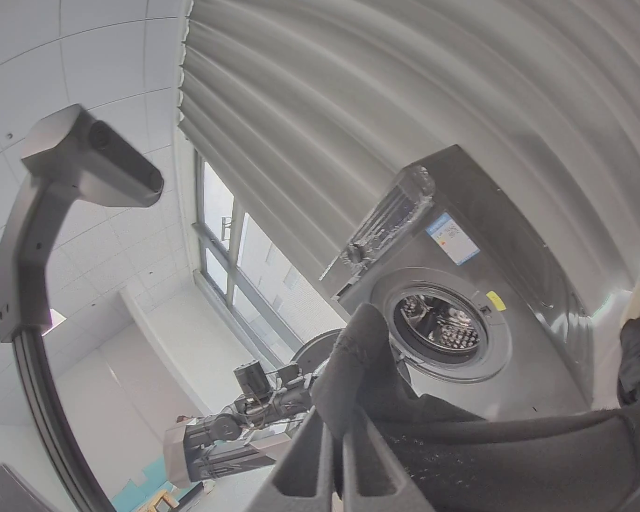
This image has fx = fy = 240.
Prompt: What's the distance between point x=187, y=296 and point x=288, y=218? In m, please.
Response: Around 3.65 m.

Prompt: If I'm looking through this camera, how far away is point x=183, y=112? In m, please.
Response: Close to 1.85 m.

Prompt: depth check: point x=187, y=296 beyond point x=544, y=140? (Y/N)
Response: Y

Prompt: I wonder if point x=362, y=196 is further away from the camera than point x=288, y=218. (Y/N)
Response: N

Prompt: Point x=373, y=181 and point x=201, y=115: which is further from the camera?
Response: Point x=201, y=115, by depth.

